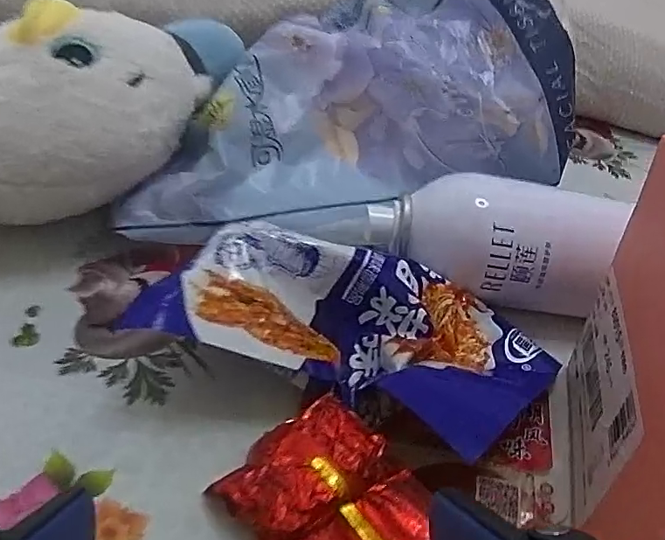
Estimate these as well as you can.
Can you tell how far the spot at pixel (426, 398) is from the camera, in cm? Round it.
about 20 cm

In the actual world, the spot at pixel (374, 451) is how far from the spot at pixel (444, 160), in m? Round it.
about 0.17 m

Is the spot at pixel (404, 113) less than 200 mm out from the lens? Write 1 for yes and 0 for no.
0

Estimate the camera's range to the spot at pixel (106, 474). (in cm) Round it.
about 21 cm

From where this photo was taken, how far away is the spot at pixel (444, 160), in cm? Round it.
about 33 cm

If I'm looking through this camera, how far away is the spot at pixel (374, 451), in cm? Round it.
about 21 cm

